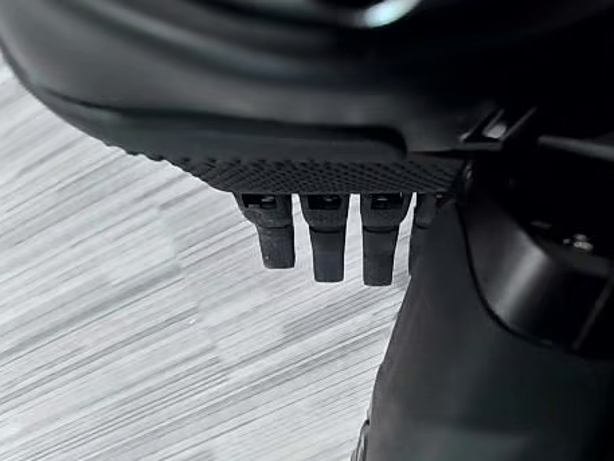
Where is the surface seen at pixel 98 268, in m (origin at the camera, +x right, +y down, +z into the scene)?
(-0.306, 0.059, 0.647)

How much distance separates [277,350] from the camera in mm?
582

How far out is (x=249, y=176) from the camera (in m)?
0.082

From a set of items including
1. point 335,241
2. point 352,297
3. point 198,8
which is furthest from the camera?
point 352,297

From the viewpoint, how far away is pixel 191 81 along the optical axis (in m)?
0.055

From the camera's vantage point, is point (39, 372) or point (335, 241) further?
point (39, 372)

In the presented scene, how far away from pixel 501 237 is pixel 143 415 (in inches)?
27.06

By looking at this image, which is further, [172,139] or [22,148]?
[22,148]

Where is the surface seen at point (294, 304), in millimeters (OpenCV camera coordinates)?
(-16, 107, 581)

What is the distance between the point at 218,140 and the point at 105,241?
2.127 ft

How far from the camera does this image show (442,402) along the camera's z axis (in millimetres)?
60

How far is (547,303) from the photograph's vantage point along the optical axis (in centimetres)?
4.6

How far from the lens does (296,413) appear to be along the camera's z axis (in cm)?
57.2

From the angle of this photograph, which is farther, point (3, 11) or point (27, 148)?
point (27, 148)

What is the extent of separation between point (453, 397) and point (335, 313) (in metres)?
0.519

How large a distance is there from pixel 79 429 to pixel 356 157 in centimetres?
74.4

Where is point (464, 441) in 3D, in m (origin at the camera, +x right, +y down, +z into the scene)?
(0.025, 0.034, 0.060)

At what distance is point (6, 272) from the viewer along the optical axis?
68.2 centimetres

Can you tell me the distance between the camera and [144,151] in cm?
7.0

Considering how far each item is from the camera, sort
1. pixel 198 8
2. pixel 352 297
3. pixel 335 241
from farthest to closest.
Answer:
pixel 352 297
pixel 335 241
pixel 198 8

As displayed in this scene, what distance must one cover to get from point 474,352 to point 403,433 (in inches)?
0.98

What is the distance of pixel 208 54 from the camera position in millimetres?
51

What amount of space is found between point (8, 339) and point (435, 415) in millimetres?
790
